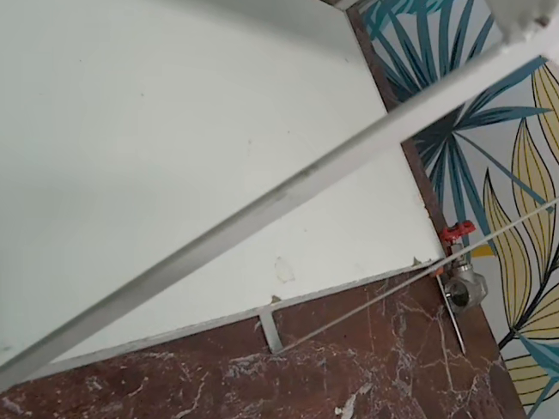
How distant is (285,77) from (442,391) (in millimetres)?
420

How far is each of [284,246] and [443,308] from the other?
0.477 meters

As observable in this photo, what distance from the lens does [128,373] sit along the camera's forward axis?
41.0 centimetres

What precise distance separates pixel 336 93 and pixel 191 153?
0.145 m

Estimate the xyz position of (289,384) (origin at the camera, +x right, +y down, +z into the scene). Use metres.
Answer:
(0.015, 0.126, 0.494)

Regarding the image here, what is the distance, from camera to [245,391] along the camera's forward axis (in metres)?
0.463

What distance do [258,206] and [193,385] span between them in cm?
33.9

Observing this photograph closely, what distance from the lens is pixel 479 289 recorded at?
2.368ft

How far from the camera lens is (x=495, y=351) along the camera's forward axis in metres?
0.760

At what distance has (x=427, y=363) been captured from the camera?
2.086 ft

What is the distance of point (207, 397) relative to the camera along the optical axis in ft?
1.448

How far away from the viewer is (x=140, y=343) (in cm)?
22.3

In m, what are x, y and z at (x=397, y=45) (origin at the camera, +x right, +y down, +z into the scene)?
(0.189, -0.250, 0.911)

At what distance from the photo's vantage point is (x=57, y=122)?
0.233m

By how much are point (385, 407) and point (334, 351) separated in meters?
0.075

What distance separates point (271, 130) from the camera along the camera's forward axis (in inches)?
12.56

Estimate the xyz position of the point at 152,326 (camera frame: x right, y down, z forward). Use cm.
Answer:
(-3.8, 3.6, 22.5)

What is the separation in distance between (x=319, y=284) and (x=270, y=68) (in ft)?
0.404
